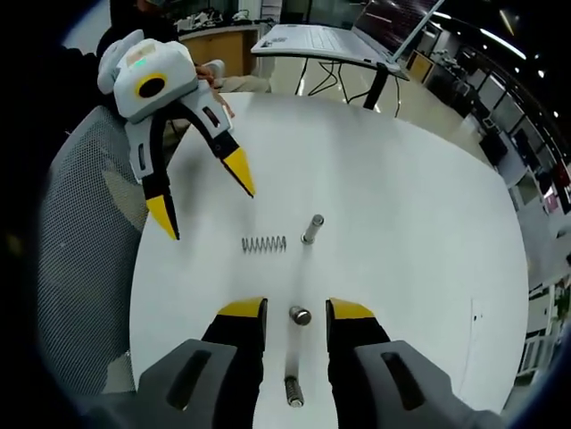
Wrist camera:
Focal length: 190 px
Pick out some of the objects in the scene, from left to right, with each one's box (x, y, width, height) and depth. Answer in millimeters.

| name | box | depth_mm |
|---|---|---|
| metal spring | [242, 236, 44, 17] | 227 |
| metal bolt | [289, 306, 22, 20] | 144 |
| metal pin | [302, 214, 23, 31] | 218 |

